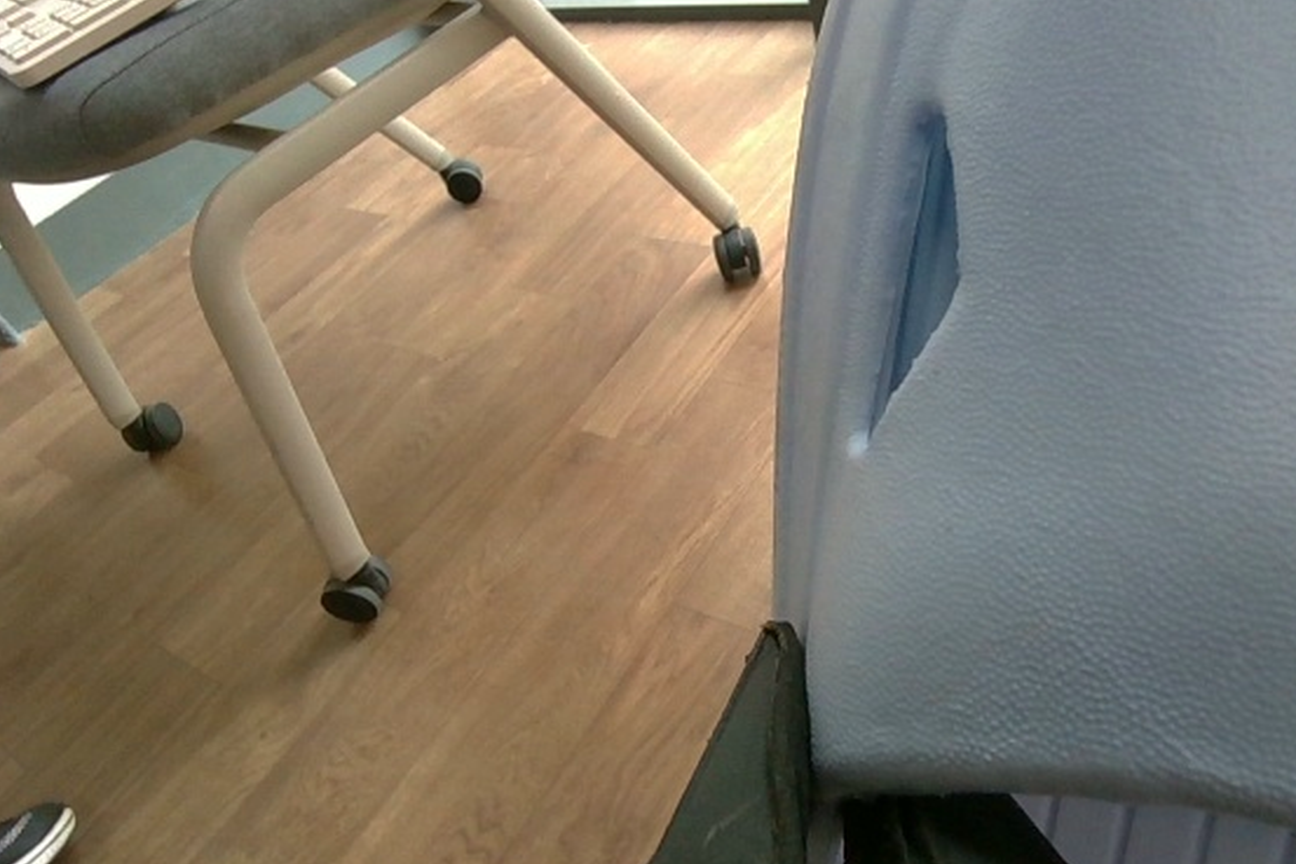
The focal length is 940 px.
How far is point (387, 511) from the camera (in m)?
0.91
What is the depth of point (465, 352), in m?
1.07
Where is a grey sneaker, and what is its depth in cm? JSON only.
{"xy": [17, 846], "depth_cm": 68.0}
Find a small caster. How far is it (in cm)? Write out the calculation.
Pixel: (153, 432)
Endpoints: (133, 450), (175, 413)
Size in pixels = √((175 - 133)² + (450 - 413)²) = 56 px
True size ≈ 5.9 cm
Distance = focal length · true size / size in pixels = 940 · 5.9 / 56 = 99.0 cm
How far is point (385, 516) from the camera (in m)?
0.90
